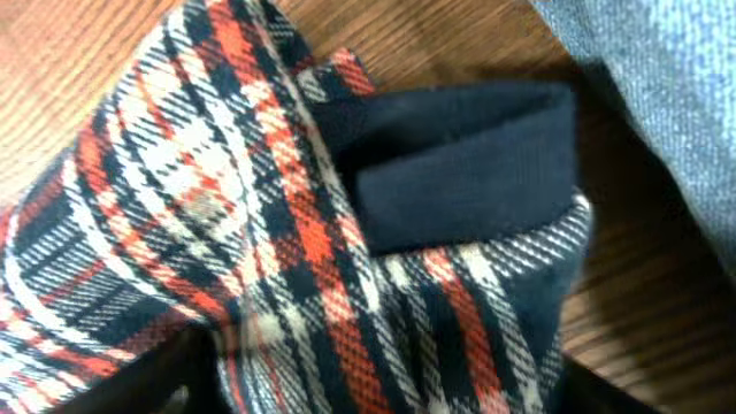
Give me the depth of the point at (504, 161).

6.0 centimeters, roughly.

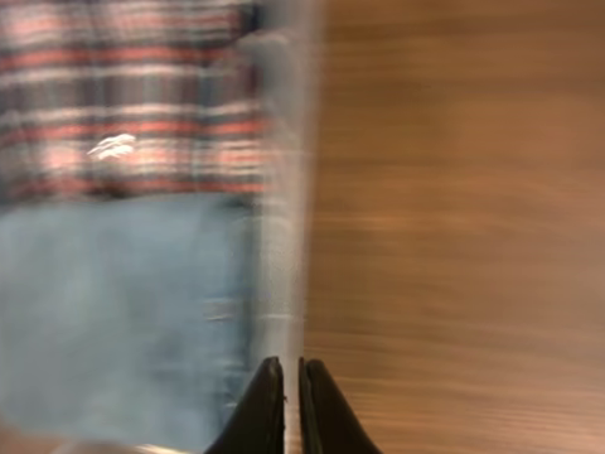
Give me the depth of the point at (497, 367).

30.5 centimeters, roughly.

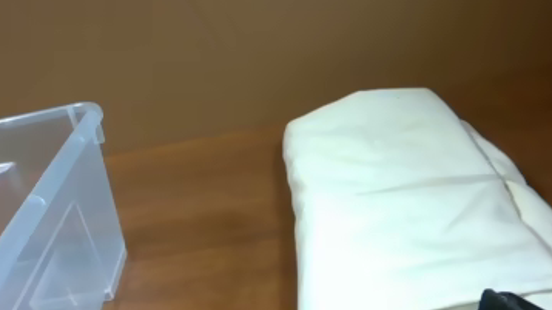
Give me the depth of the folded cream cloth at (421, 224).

34.6 centimeters, roughly.

